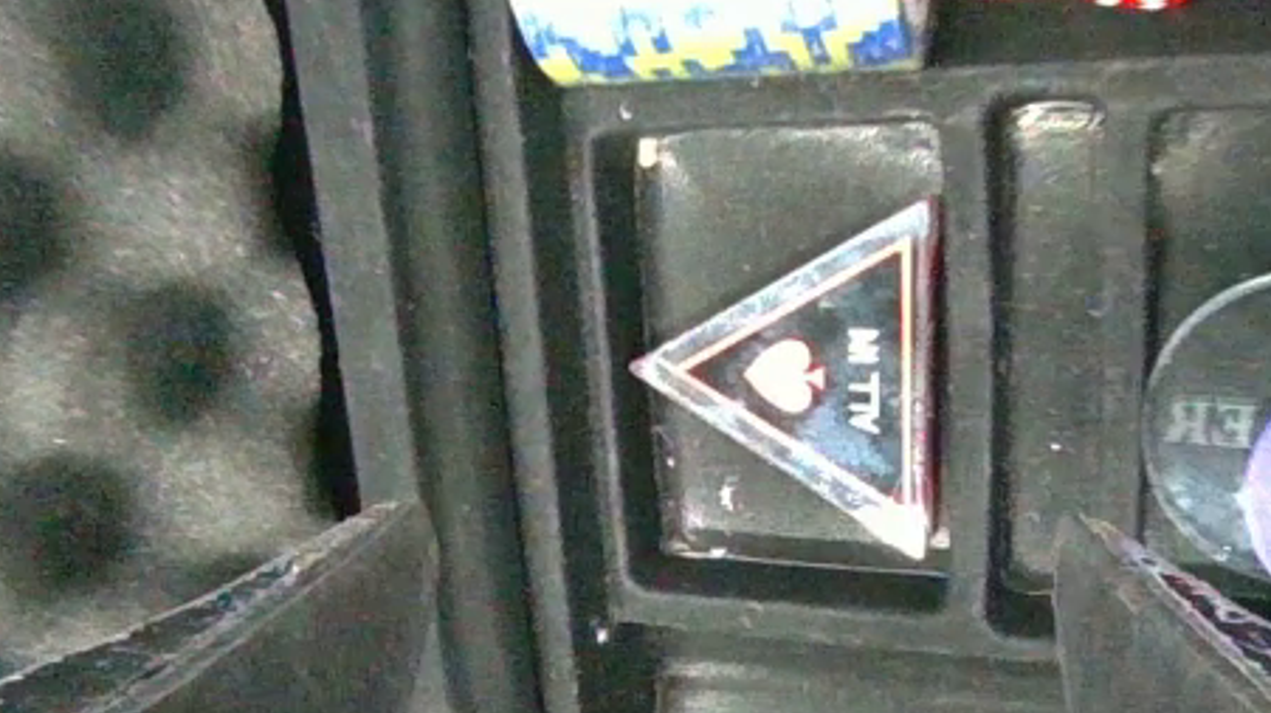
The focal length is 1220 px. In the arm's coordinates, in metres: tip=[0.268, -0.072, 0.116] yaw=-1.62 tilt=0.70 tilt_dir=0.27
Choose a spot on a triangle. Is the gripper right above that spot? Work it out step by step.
Triangle: pixel (804, 370)
Spot straight below the gripper: (879, 382)
Gap right in the picture ≈ -0.016 m
Gap up in the picture ≈ 0.001 m
Picture right, in the arm's axes = (cos(yaw), sin(yaw)) = (cos(-1.62), sin(-1.62)) = (-0.049, -0.999)
Picture up, in the arm's axes = (-sin(yaw), cos(yaw)) = (0.999, -0.049)
Move = gap right × picture right + gap up × picture up = -0.016 × (-0.049, -0.999) + 0.001 × (0.999, -0.049) = (0.002, 0.016) m
Goal = tip + move = (0.268, -0.072) + (0.002, 0.016) = (0.270, -0.056) m
Distance to move = √(0.002² + 0.016²) = 0.016 m
Lined up (within 0.02 m)? 0.016 < 0.02, so yes
